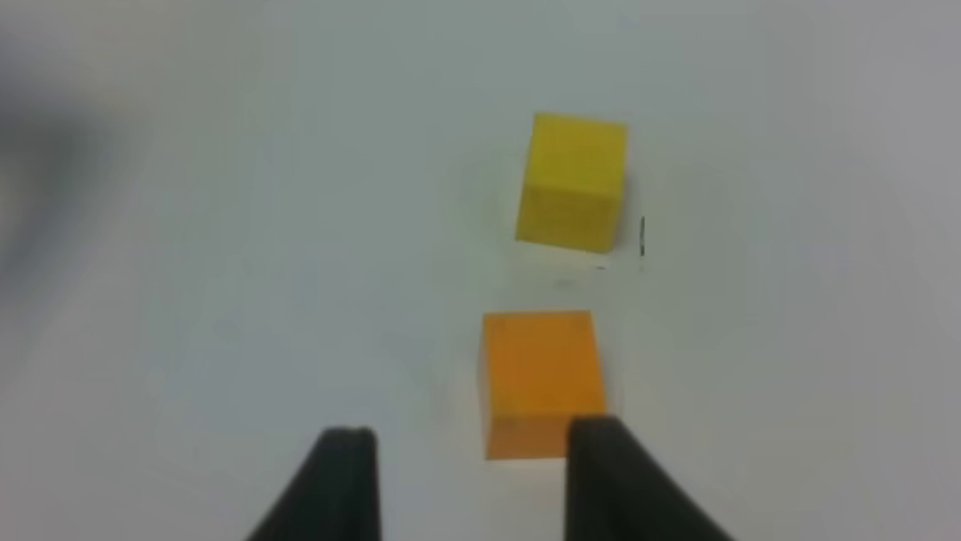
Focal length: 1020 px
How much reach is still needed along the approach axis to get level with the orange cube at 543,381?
Around 20.9 centimetres forward.

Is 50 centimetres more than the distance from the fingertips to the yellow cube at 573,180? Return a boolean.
True

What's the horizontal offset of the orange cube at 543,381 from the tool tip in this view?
4.4 centimetres to the right to line up with the orange cube at 543,381.

